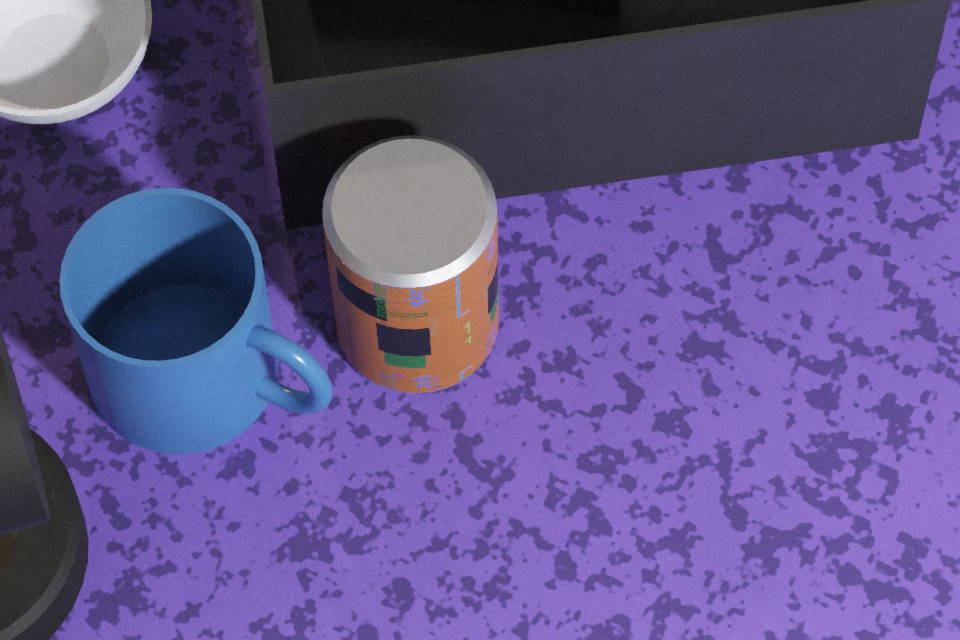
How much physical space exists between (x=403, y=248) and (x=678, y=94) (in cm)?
16.0

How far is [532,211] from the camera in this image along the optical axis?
1343 millimetres

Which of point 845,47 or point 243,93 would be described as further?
point 243,93

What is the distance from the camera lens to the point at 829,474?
1.28 meters

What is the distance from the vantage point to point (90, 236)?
4.094ft

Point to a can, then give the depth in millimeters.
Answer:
(413, 262), 1207 millimeters

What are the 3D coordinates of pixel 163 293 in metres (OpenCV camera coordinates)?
(-0.145, -0.012, 1.321)

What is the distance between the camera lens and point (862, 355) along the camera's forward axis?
4.287ft

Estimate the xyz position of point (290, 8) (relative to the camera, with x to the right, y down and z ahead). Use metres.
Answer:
(-0.091, -0.150, 1.393)

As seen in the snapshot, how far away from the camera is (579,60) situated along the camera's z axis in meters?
1.25

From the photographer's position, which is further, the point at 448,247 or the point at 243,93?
the point at 243,93

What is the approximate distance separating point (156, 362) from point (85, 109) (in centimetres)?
17.4

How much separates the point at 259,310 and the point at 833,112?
0.29 metres

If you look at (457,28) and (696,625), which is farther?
(457,28)

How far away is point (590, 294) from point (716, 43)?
138 mm

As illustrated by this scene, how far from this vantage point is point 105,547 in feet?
4.16

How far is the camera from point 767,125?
1.32 m

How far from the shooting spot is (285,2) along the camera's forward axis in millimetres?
1394
